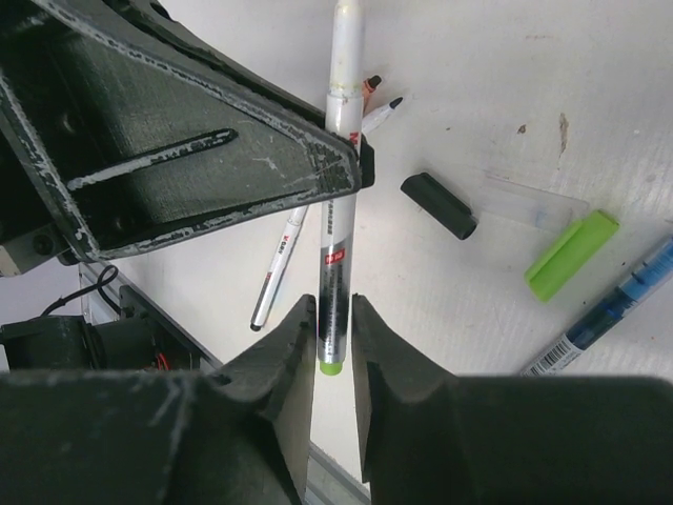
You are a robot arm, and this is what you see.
Which way in the image would the black cap at (422, 188) need to slide to cover the light green pen cap at (587, 234), left or right? Answer: Right
To tow the light green pen cap at (587, 234) toward the nearer side edge of the picture, do you pull it left? Answer: No
Were the two exactly the same model, which would appear tinier in this gripper's view, the blue pen at (653, 273) or the white pen at (380, 115)? Answer: The white pen
Assuming the lens faces north, is the black cap at (422, 188) west or east of the blue pen at (653, 273)? Answer: West
A point one quarter of the way from the white pen at (380, 115) toward the blue pen at (653, 273) lies on which side of the white pen at (380, 115), right or left? Answer: Right
